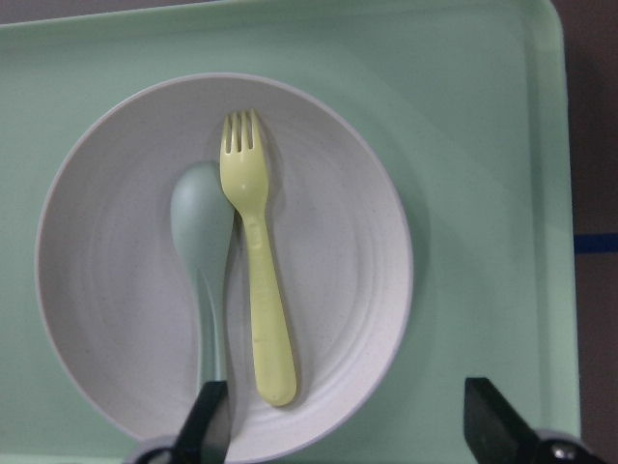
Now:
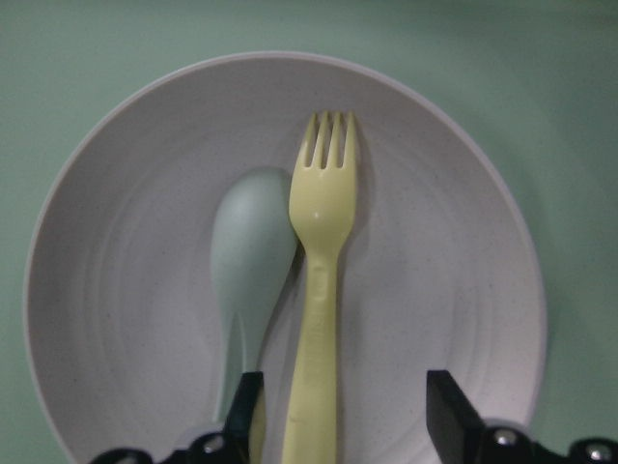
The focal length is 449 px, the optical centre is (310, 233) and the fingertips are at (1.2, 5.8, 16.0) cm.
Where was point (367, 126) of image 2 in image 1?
[266, 117]
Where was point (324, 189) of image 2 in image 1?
[245, 167]
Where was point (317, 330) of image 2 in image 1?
[260, 269]
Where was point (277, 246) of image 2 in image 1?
[219, 215]
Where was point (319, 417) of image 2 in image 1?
[275, 334]
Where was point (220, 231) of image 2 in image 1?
[176, 214]
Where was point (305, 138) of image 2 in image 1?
[224, 133]
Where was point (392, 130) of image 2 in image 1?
[283, 116]
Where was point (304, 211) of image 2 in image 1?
[234, 185]
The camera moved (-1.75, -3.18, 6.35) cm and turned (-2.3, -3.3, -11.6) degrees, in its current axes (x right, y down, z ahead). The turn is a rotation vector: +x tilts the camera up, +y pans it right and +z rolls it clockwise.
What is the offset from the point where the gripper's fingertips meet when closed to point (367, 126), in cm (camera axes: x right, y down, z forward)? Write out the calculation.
In image 1: (266, 117)
Lens distortion: small
With the camera's turn undone = (266, 117) rotated by (2.3, 3.3, 11.6) degrees = (318, 94)
Disparity in x = 318 − 367 = -49 px
Pixels from centre = 318 − 310 = 8 px
Depth = (focal length × move right − pixels from centre × move ahead) ÷ disparity = (449 × (-1.75) − 8 × 6.35) ÷ (-49) = (-785.75 − 50.8) ÷ (-49) = -836.55 ÷ (-49) = 17.1 cm
Right of the camera = (x − centre x) × depth ÷ focal length = (367 − 310) × 17.1 ÷ 449 = 2.2 cm
Down from the camera = (y − centre y) × depth ÷ focal length = (126 − 233) × 17.1 ÷ 449 = -4.1 cm
Offset = (right, down, depth) − fingertips = (2.2, -4.1, 17.1) − (1.2, 5.8, 16.0) = (1.0, -9.9, 1.1) cm
Between the fingers? no
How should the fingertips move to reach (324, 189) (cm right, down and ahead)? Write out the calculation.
In image 1: (245, 167)
Lens distortion: small
With the camera's turn undone = (245, 167) rotated by (2.3, 3.3, 11.6) degrees = (287, 140)
Disparity in y = 140 − 189 = -49 px
Pixels from centre = 140 − 233 = -93 px
Depth = (focal length × move down − pixels from centre × move ahead) ÷ disparity = (449 × (-3.18) − (-93) × 6.35) ÷ (-49) = (-1427.82 − (-590.55)) ÷ (-49) = -837.27 ÷ (-49) = 17.1 cm
Right of the camera = (x − centre x) × depth ÷ focal length = (324 − 310) × 17.1 ÷ 449 = 0.5 cm
Down from the camera = (y − centre y) × depth ÷ focal length = (189 − 233) × 17.1 ÷ 449 = -1.7 cm
Offset = (right, down, depth) − fingertips = (0.5, -1.7, 17.1) − (1.2, 5.8, 16.0) = (-0.7, -7.5, 1.1) cm
Between the fingers? no
